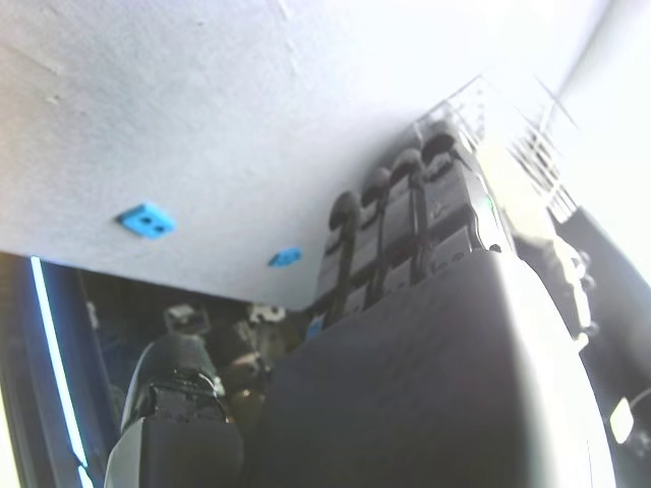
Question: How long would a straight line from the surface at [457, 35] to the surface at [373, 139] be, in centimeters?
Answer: 12.4 cm

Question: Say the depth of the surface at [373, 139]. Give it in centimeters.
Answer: 37.4 cm

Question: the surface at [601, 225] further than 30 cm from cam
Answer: Yes

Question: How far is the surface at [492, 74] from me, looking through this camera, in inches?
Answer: 14.6 in

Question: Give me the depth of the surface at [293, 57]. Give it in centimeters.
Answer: 23.4 cm

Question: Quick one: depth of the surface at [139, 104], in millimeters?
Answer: 207 mm

